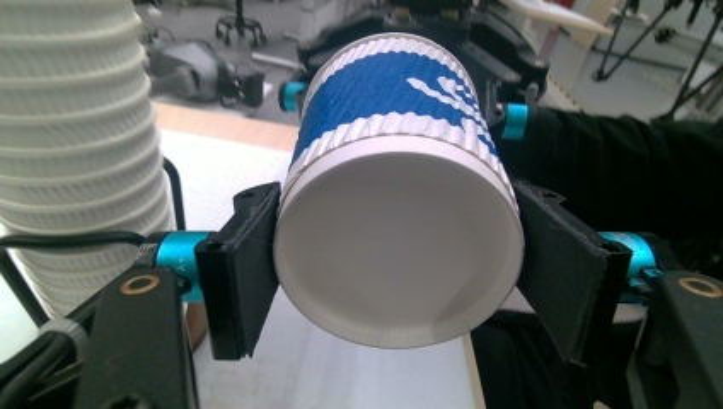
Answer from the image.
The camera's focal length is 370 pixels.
true distance point 568,229 to point 336,287 (centimetres): 5.3
point 171,297 compared to point 152,145, nearer: point 171,297
depth reading for point 408,111 (centimetres): 8.9
more remote of point 336,287 and point 23,193: point 23,193
sensor-to-point 176,246 distance (centimetres): 8.1
